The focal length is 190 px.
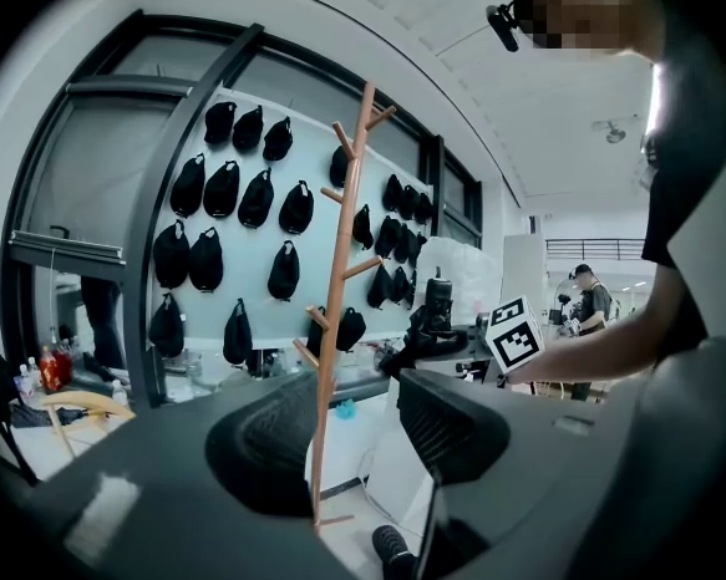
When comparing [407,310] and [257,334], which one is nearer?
[257,334]

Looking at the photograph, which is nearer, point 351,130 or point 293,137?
point 293,137

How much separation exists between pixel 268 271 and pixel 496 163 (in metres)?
2.582

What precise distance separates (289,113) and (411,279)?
1316mm

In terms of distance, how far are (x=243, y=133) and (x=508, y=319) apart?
44.28 inches

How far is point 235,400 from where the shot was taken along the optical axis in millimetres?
59

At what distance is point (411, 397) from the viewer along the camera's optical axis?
0.271 feet

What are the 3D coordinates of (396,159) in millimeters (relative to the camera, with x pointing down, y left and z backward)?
(-1037, -272, -1294)

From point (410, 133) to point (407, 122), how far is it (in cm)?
11.9

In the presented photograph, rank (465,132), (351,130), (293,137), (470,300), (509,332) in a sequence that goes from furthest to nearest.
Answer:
(465,132), (351,130), (293,137), (470,300), (509,332)

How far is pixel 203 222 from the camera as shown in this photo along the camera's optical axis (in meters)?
0.630

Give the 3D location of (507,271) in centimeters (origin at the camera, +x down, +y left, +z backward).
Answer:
(-17.4, -152.2, -169.5)

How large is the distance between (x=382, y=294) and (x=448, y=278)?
0.544 m

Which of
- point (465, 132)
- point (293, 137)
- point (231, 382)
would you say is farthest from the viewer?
point (465, 132)

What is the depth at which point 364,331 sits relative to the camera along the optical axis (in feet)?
3.572

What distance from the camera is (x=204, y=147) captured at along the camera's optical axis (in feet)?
1.843

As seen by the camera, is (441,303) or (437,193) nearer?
(441,303)

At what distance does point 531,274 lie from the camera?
149.4 centimetres

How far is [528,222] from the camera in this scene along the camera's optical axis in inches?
121.56

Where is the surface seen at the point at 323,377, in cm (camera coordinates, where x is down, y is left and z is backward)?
(20.1, 9.0, -40.4)

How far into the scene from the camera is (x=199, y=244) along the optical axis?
0.583 metres

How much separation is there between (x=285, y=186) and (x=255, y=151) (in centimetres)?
23.6

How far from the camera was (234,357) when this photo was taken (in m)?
0.705
